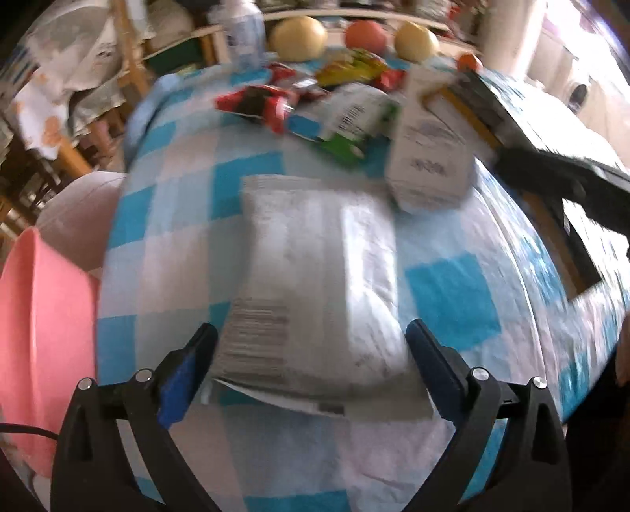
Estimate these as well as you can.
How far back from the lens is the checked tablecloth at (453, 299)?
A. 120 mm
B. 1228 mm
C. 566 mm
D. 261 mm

A. 120 mm

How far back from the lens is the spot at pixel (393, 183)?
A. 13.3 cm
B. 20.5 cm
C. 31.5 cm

A. 13.3 cm

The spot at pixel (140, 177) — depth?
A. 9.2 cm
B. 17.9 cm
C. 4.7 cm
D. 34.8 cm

B. 17.9 cm

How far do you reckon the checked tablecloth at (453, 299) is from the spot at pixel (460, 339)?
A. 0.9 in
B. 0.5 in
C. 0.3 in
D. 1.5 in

A. 0.9 in

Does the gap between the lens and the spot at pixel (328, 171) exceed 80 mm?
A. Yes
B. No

A. Yes

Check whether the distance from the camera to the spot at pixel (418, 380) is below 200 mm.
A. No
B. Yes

B. Yes

